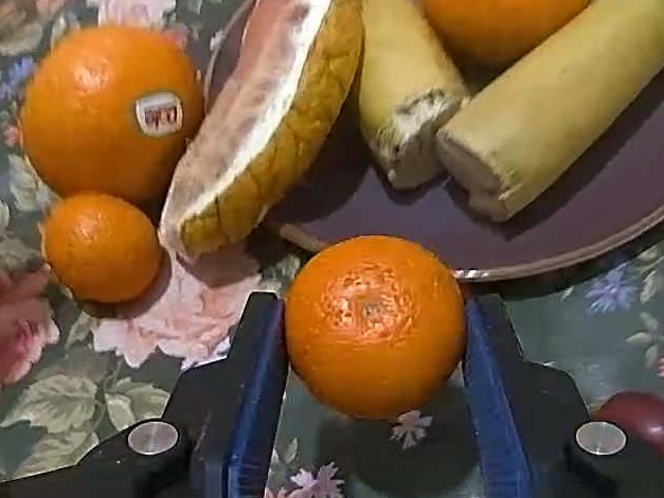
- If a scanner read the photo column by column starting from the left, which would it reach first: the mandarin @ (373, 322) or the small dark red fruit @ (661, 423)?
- the mandarin
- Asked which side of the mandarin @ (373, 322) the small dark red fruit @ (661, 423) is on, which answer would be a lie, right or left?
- left
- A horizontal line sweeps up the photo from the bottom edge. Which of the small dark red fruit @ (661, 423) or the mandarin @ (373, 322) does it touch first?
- the small dark red fruit
